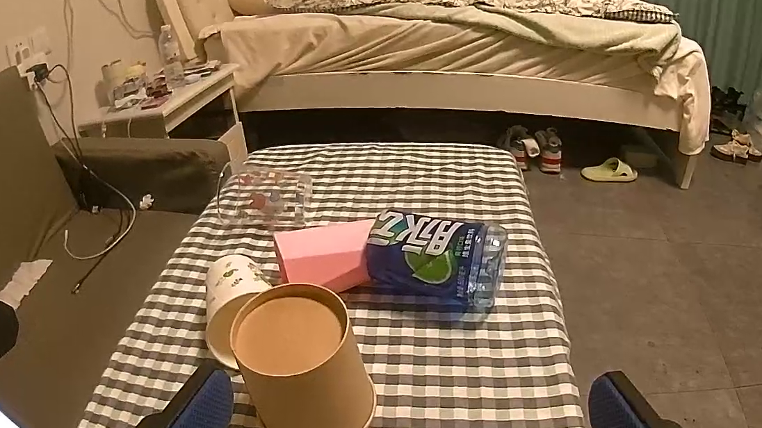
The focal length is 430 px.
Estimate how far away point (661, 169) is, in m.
1.649
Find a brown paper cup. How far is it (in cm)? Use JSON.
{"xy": [306, 381], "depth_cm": 22.1}
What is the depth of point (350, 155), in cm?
59.6
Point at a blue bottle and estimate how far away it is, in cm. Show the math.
Pixel: (441, 261)
Endpoints: (366, 251), (503, 271)
Apparent span = sqrt((503 - 366)^2 + (271 - 251)^2) = 138 px
Physical span ≈ 11.1 cm
Depth = focal length * physical span / apparent span = 430 * 11.1 / 138 = 34.6 cm
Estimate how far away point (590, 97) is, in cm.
137.6
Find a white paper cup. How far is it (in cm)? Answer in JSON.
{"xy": [233, 280], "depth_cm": 30.6}
